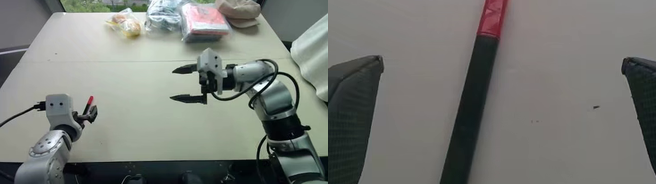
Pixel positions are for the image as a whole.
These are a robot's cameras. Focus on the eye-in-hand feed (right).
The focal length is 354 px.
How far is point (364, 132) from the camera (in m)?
0.084
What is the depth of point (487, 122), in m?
0.150
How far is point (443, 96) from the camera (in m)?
0.155
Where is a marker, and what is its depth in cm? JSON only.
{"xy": [469, 122], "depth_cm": 14.5}
